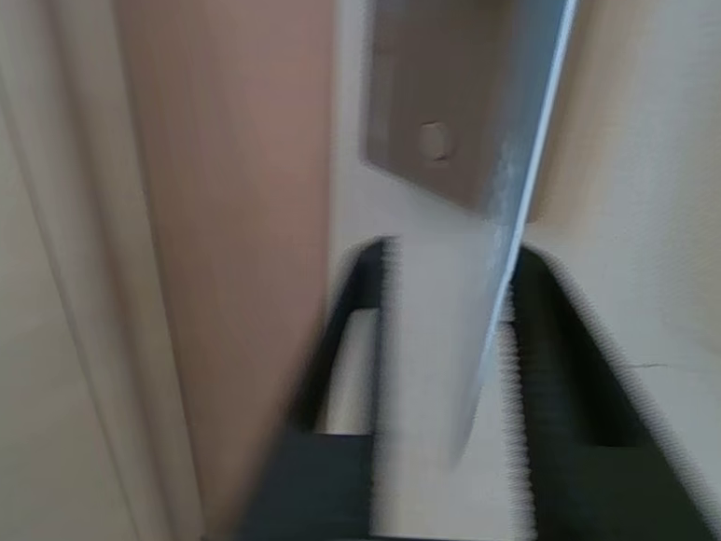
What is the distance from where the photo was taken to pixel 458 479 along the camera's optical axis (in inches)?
12.43

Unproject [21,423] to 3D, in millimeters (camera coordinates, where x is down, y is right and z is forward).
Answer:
(148, -323, 586)

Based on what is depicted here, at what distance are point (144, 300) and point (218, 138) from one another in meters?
0.292

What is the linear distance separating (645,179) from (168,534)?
88.7 cm

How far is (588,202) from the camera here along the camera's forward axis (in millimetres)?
197

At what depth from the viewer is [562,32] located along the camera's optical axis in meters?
0.176

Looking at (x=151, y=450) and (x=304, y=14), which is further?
(x=151, y=450)

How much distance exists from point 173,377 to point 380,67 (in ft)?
2.144

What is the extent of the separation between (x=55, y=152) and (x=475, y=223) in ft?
1.328

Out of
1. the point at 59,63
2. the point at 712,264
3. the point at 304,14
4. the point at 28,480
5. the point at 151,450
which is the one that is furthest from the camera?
the point at 151,450

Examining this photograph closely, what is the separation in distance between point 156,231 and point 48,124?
18.2cm

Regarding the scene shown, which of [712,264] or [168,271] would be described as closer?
[712,264]

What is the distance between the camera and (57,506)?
2.187 feet

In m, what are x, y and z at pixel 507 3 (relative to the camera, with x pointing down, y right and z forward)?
(-0.078, 0.043, 0.176)

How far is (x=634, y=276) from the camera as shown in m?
0.193

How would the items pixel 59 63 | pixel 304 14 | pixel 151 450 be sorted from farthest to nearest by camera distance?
pixel 151 450, pixel 59 63, pixel 304 14

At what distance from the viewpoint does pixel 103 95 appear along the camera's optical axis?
552mm

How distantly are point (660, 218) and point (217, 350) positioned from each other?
1.765 ft

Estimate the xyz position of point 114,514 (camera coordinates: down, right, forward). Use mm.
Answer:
(298, -300, 738)

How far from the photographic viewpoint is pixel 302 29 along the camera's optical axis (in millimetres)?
351

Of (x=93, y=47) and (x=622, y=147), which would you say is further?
(x=93, y=47)

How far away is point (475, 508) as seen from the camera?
0.314 metres

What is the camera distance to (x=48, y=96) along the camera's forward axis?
19.16 inches
